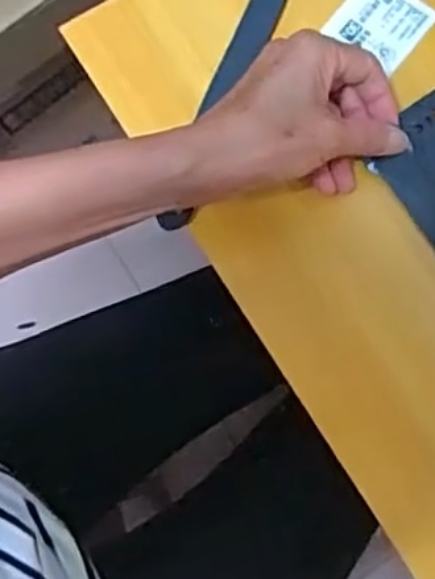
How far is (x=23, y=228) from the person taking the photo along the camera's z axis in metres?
0.344

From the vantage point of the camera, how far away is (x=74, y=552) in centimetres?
45.0

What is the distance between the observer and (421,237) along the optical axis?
392 mm

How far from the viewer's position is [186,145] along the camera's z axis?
0.337 meters

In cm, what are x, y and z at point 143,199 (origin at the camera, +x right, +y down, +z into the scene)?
(-3.3, -4.2, 34.5)

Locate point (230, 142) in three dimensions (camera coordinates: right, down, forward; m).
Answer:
(0.006, -0.067, 0.335)

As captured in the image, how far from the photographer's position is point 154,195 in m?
0.343

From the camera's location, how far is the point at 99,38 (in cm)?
44.2

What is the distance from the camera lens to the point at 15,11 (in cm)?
61.9

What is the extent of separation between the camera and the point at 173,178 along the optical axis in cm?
33.8

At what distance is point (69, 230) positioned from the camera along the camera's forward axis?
355mm

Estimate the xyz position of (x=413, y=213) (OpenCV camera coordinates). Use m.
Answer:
(0.106, -0.042, 0.396)
